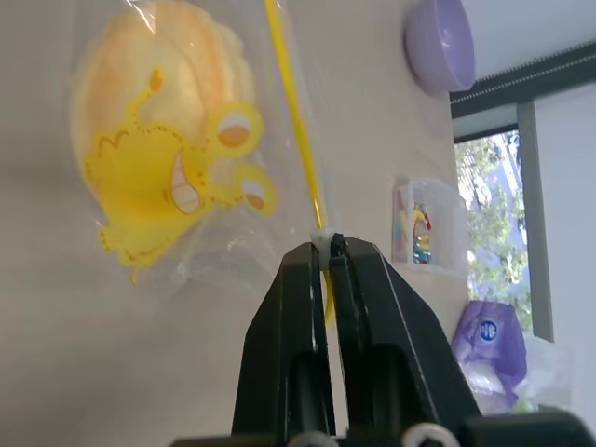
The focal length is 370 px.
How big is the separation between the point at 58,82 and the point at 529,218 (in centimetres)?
69.2

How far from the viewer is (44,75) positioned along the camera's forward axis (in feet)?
0.499

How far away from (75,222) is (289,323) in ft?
0.420

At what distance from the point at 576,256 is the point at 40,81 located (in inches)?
27.50

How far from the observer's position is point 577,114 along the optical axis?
581mm

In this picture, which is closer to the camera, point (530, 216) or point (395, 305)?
point (395, 305)

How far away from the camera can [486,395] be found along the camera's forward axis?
380 mm

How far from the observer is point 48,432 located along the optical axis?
14.2 cm

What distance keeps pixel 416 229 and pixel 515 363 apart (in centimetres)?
19.0

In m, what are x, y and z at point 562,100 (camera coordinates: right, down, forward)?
(0.435, -0.199, 0.591)

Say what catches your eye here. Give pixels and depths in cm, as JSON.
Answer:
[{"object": "orange snack", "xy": [150, 101], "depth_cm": 13.2}]

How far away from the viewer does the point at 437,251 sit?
0.387 metres

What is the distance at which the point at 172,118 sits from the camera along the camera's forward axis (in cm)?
13.2

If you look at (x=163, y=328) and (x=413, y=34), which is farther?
(x=413, y=34)

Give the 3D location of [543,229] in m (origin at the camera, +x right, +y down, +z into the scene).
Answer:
(0.415, 0.011, 0.608)

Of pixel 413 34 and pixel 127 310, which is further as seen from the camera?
pixel 413 34

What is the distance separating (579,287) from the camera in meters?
0.560

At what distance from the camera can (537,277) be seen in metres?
0.600
